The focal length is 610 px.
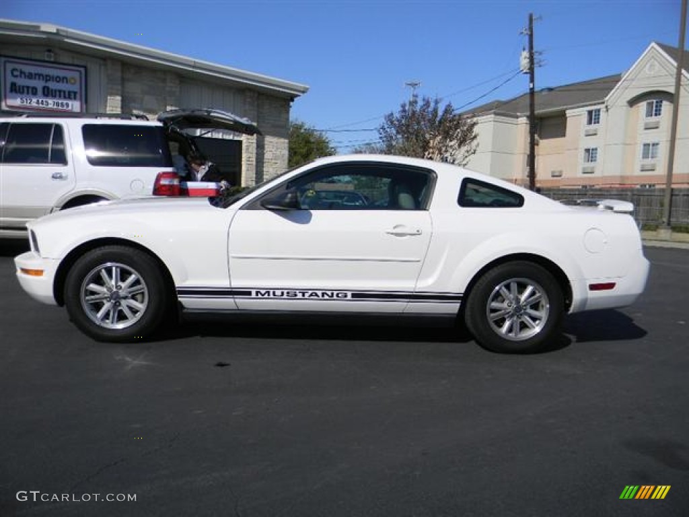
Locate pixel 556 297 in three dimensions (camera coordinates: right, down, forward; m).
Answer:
(1.66, 0.31, 4.79)

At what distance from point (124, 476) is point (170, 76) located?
1519 centimetres

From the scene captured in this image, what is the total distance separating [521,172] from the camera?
52719 mm

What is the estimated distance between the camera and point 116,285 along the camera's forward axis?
15.5ft

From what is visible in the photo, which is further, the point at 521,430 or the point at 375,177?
the point at 375,177

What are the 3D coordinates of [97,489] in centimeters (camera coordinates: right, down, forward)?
(-109, 101, 268)

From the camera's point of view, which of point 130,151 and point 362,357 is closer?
point 362,357

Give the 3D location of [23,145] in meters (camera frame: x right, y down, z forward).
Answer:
(-4.42, -1.55, 8.40)

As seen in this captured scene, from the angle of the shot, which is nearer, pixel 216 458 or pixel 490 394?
pixel 216 458

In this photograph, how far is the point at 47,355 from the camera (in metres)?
4.50

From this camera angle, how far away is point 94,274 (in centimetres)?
473

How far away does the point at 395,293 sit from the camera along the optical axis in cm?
474

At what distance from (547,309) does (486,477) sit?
223 centimetres

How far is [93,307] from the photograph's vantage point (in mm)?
4766

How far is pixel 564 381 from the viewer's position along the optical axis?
4285mm

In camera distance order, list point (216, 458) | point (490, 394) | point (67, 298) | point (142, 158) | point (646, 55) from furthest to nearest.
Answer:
point (646, 55) > point (142, 158) > point (67, 298) > point (490, 394) > point (216, 458)

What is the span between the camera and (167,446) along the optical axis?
3098 mm

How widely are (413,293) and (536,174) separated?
5220 cm

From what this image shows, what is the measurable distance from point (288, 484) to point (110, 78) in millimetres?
15104

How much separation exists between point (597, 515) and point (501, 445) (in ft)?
2.26

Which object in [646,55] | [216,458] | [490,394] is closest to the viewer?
[216,458]

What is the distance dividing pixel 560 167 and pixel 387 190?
4970cm

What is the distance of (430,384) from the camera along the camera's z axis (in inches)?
163
